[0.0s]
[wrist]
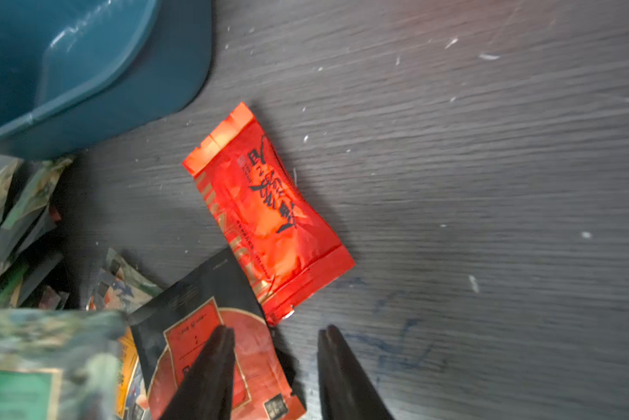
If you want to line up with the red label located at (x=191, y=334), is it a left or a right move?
left

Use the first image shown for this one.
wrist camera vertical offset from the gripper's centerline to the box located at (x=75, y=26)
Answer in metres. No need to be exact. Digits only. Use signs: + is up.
0.08

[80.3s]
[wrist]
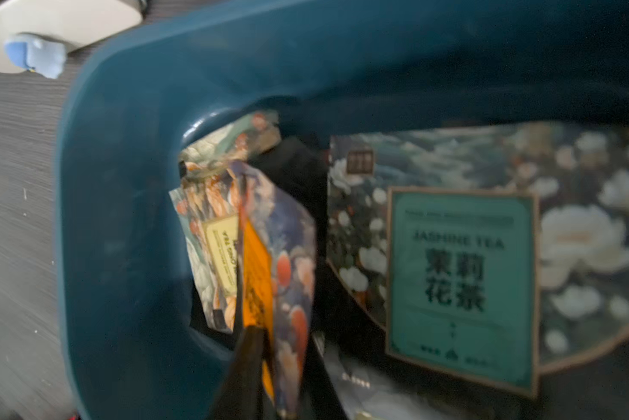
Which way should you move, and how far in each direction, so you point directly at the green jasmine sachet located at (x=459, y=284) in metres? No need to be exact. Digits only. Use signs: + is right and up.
0.05, 0.03

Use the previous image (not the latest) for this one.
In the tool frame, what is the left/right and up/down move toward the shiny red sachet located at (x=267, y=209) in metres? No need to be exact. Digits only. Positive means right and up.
-0.01, 0.00

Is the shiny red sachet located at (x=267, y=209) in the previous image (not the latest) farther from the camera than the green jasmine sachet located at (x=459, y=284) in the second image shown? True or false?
True.

